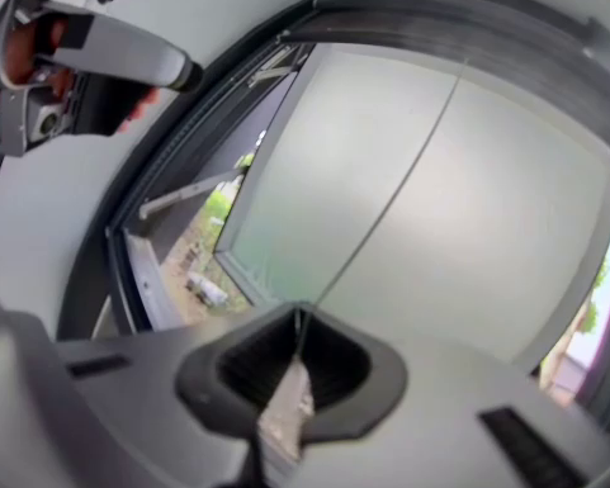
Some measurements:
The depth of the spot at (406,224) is 35.3 cm.
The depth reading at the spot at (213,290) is 179.5 cm.
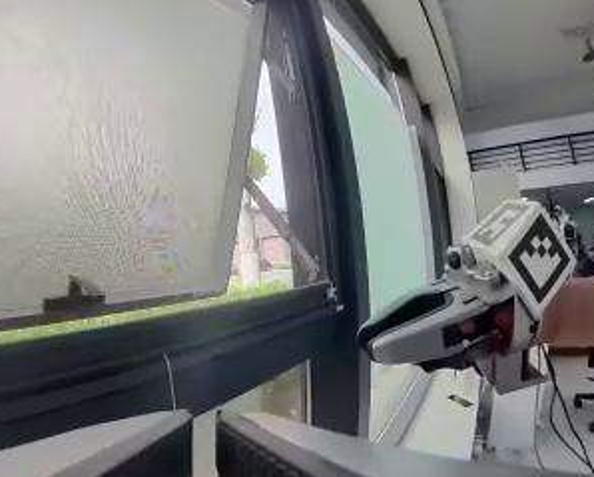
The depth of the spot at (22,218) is 35.9 cm.
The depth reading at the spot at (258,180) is 75.9 cm.
